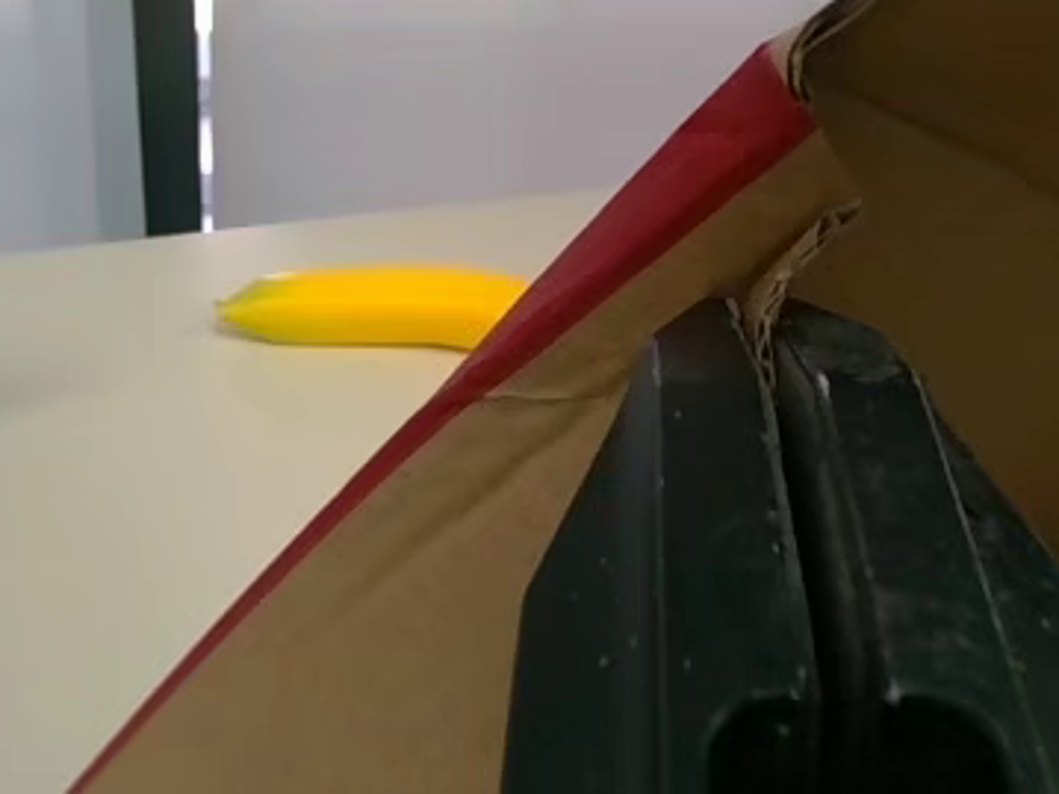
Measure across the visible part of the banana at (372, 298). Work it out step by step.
True size ≈ 3.6 cm
Edge pixels: (371, 343), (374, 267)
Size in the image = √((374 - 371)² + (343 - 267)²) = 76 px
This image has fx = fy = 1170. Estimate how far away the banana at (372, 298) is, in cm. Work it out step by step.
Distance = focal length · true size / size in the image = 1170 · 3.6 / 76 = 55.4 cm
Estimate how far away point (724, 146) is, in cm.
9.4
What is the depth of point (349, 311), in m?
0.532
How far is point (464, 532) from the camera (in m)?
0.116
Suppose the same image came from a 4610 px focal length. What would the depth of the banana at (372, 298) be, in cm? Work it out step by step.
Distance = focal length · true size / size in the image = 4610 · 3.6 / 76 = 218.4 cm
